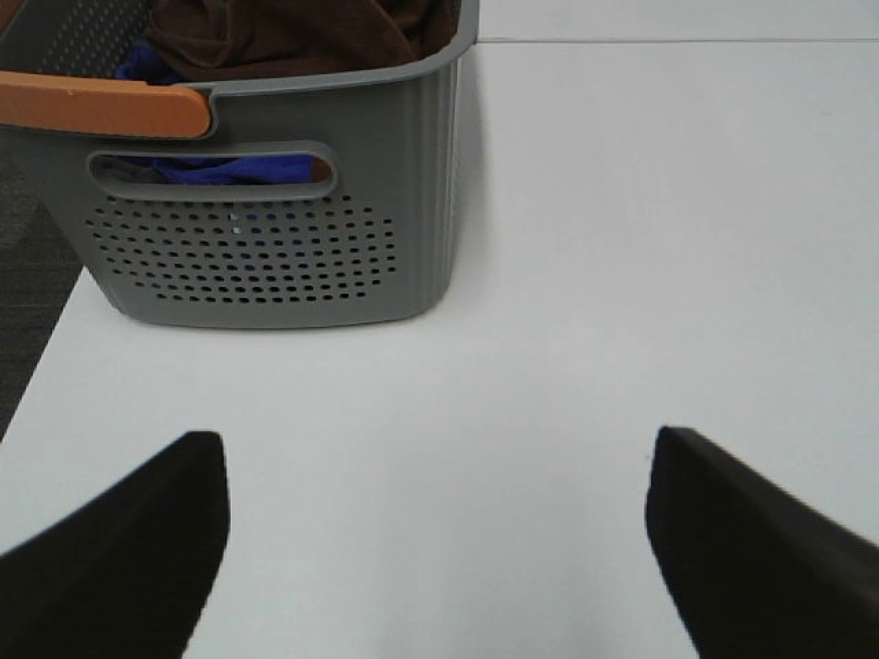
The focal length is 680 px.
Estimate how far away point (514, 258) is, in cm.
49.9
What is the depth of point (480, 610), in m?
0.340
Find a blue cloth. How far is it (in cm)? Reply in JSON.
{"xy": [227, 168], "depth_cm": 43.5}
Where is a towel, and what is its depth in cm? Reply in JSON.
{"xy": [290, 33], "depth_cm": 49.9}
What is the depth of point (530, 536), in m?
0.364
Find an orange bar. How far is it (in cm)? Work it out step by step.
Pixel: (103, 103)
Edges: (102, 134), (107, 78)
Span in the image = √((107 - 102)² + (134 - 78)²) = 56 px
True span ≈ 2.6 cm
Distance from the camera = focal length × true span / span in the image = 680 × 2.6 / 56 = 31.6 cm
